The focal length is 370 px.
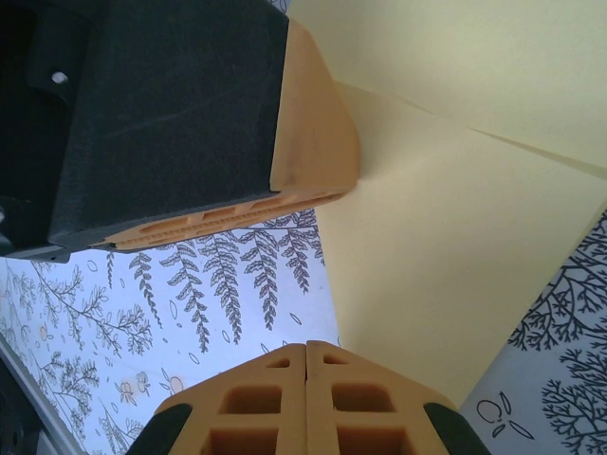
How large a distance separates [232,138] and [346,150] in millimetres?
37

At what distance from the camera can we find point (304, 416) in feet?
0.199

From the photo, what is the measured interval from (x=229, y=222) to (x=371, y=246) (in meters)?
0.040

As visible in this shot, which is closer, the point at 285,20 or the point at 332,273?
the point at 285,20

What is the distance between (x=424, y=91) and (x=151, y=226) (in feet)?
0.242

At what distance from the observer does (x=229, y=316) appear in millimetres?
140

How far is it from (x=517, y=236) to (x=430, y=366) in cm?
4.0

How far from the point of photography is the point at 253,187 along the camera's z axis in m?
0.067

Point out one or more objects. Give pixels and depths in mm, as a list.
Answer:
- paper (455, 237): 92 mm

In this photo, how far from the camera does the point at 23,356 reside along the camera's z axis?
0.259 meters

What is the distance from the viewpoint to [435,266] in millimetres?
95

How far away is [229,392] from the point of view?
0.070 meters

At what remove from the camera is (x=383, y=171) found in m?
0.101

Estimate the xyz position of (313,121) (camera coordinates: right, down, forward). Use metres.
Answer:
(0.002, -0.021, 0.076)

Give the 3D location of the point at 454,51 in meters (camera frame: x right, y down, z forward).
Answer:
(0.037, -0.043, 0.091)

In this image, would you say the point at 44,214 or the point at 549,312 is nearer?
the point at 44,214

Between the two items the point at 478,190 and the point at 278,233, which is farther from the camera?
the point at 278,233

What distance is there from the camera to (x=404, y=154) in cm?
9.8
